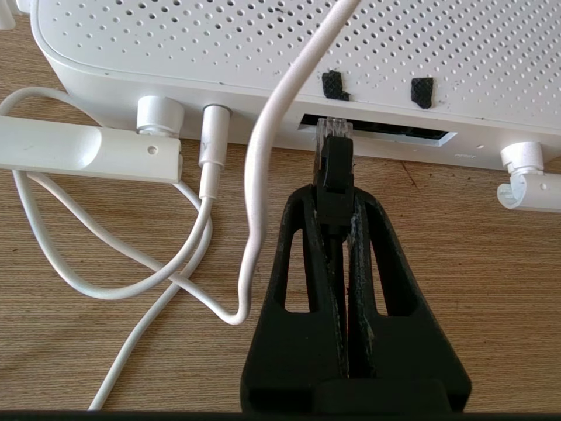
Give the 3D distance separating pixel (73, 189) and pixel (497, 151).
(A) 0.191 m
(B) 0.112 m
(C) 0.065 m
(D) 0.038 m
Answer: A
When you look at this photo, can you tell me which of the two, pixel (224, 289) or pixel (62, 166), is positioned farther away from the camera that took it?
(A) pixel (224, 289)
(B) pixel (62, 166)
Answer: A
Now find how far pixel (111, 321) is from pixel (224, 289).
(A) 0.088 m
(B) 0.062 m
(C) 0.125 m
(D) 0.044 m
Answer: D
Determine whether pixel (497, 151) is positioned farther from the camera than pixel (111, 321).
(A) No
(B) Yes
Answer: B
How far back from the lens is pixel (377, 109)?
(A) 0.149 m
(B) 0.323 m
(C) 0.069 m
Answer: A
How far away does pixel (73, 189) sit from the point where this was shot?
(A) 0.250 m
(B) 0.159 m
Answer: B
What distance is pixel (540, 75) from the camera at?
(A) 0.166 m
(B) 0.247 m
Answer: A
